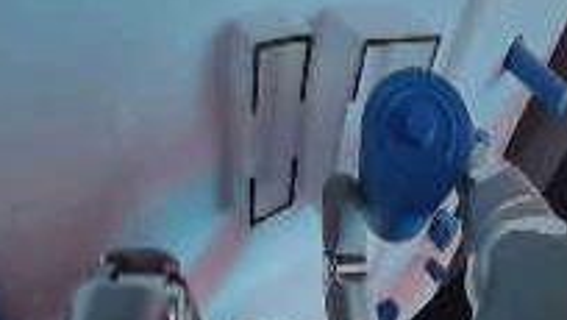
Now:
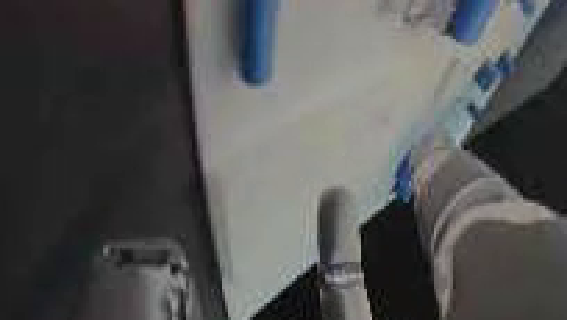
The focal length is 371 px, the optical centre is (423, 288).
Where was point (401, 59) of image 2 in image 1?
[295, 256]
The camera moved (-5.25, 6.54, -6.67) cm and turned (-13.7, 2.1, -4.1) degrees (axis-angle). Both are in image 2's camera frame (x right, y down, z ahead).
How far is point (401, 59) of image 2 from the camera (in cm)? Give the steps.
In image 1: (295, 256)
Lens distortion: too large to triangulate
Estimated depth ≈ 23.4 cm
